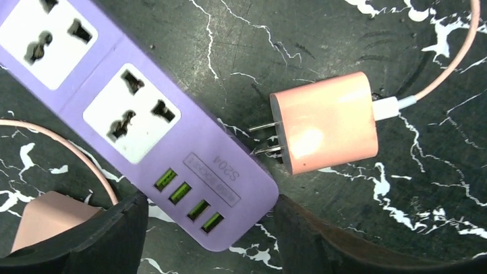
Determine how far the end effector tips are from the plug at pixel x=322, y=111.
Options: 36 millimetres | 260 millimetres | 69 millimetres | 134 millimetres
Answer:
69 millimetres
